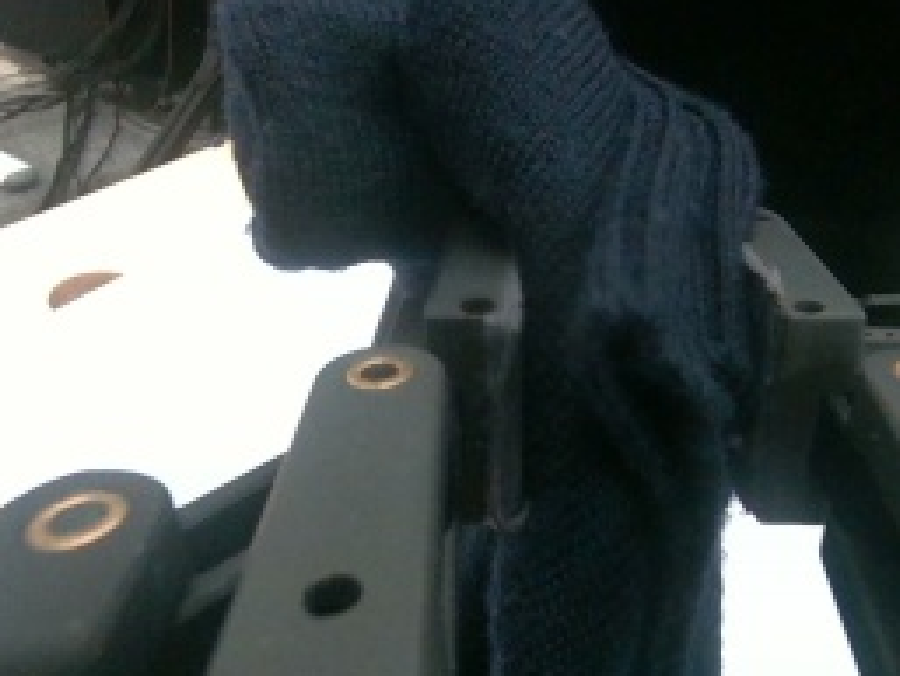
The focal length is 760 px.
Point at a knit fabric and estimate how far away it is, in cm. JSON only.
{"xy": [351, 201], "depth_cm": 10.5}
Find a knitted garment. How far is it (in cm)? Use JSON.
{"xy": [600, 162], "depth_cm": 9.9}
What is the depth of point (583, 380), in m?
0.088
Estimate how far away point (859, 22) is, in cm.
108.8
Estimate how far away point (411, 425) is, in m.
0.070
